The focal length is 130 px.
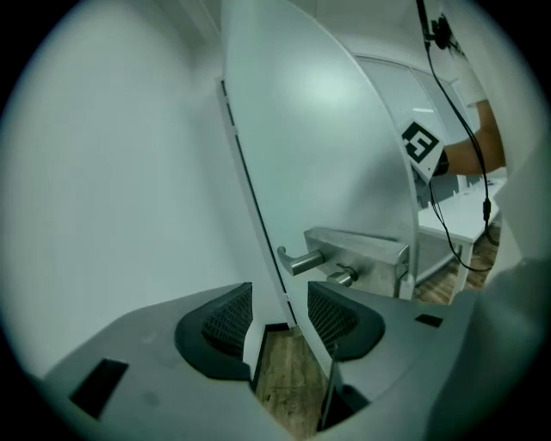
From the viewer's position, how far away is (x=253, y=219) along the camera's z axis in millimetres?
947

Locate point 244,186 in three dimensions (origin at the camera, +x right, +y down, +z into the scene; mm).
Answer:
(-246, -241, 919)

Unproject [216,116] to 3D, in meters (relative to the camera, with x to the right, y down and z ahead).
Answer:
(-0.498, -0.837, 0.841)

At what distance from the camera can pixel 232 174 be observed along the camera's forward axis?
0.902 meters

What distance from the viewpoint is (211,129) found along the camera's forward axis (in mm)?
848

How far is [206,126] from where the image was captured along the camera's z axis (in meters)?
0.828

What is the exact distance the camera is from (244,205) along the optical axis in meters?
0.931

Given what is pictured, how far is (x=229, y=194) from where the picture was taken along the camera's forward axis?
0.903m

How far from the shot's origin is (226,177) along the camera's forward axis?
89.8 cm

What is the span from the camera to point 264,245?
3.144 ft
